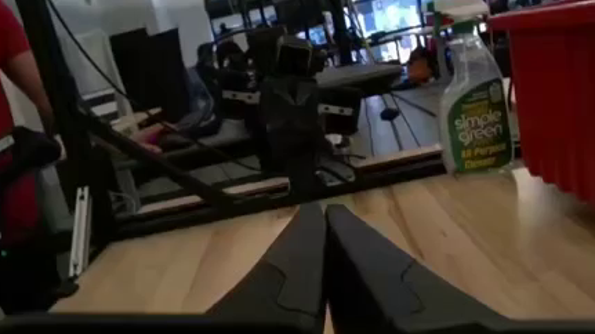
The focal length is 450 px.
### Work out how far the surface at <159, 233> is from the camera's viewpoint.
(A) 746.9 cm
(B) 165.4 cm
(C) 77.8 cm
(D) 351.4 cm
(C) 77.8 cm

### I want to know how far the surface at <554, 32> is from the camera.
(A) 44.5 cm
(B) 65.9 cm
(A) 44.5 cm

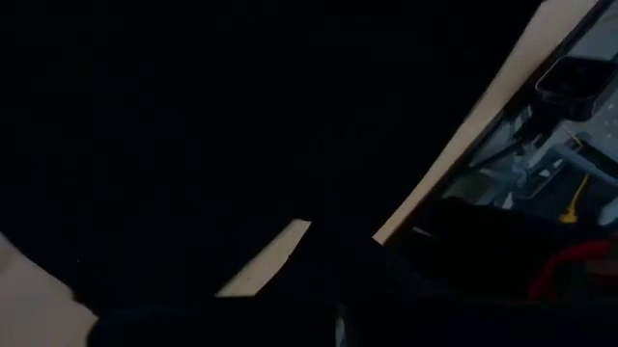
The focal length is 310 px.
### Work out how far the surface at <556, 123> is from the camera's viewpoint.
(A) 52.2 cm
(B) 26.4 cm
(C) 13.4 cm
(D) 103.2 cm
(B) 26.4 cm

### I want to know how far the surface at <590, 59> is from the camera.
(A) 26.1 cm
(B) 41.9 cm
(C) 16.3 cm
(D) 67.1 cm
(A) 26.1 cm

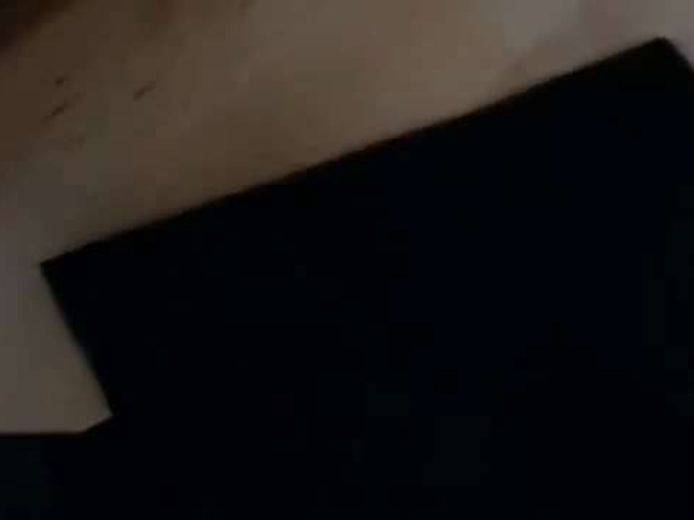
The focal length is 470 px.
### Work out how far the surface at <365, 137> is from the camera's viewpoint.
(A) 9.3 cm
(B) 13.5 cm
(B) 13.5 cm

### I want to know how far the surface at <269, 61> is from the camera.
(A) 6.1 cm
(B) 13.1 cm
(B) 13.1 cm

